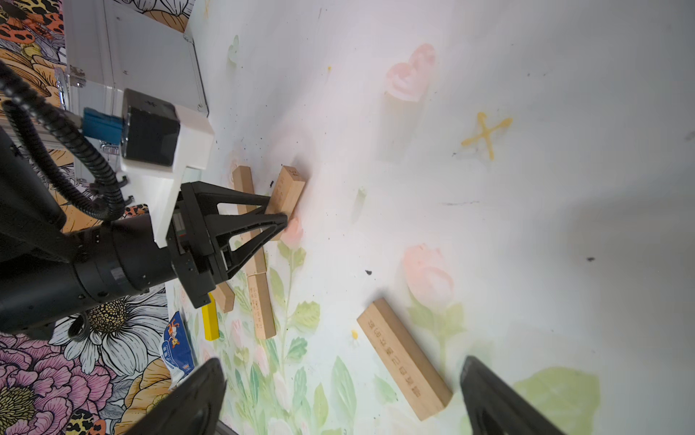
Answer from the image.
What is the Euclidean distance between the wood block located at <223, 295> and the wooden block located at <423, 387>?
32.7 cm

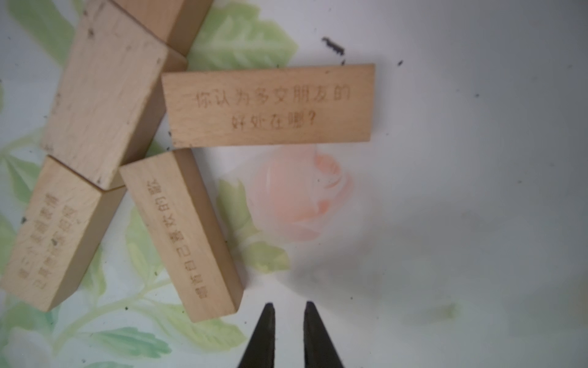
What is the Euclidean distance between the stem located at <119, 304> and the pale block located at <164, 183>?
9.0 cm

